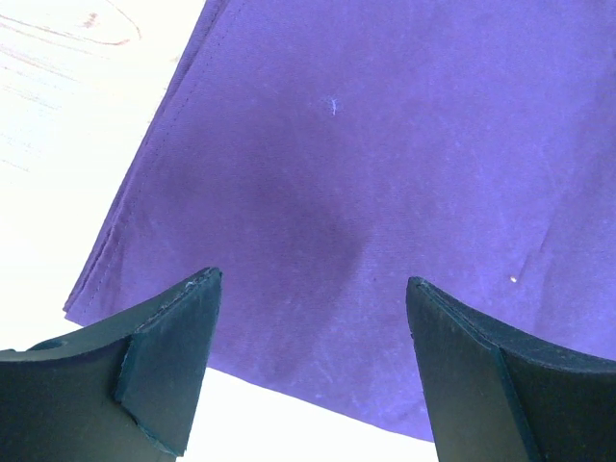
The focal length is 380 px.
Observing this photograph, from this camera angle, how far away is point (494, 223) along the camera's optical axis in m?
0.196

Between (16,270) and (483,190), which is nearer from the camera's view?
(16,270)

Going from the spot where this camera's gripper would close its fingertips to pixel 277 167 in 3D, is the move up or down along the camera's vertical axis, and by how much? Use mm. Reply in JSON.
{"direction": "up", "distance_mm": 51}

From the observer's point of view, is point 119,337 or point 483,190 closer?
point 119,337

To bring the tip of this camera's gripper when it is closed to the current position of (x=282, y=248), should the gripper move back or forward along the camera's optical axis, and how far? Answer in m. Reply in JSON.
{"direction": "forward", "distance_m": 0.040}

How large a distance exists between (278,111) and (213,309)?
0.099 m

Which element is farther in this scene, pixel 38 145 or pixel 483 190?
pixel 483 190

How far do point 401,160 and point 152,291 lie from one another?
5.33 inches

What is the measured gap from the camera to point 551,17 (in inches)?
7.65

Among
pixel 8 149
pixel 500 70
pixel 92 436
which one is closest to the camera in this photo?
pixel 92 436

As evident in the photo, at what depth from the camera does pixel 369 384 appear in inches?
7.93

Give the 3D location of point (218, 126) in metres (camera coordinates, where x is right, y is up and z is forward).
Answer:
(-0.045, 0.050, 0.176)

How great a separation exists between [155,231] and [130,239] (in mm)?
11

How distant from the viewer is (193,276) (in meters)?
0.133

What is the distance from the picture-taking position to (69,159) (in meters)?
0.164

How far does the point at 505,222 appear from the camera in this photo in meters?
0.196

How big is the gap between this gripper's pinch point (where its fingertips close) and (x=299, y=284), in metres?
0.044

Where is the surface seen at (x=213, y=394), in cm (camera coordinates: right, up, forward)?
(-5.2, -8.3, 19.4)

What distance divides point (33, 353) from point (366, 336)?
158 mm

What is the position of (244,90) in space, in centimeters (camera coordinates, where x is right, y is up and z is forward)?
(-3.2, 6.8, 17.6)

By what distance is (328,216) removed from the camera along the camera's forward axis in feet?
0.625

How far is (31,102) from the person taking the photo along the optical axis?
0.157 meters

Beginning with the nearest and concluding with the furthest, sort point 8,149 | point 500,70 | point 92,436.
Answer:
point 92,436
point 8,149
point 500,70

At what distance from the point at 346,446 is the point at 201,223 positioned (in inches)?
6.00

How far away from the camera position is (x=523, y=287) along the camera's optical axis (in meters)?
0.194

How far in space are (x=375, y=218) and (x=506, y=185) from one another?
7.1 cm

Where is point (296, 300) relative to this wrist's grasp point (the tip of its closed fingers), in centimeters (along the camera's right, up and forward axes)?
(-0.8, -1.5, 4.3)
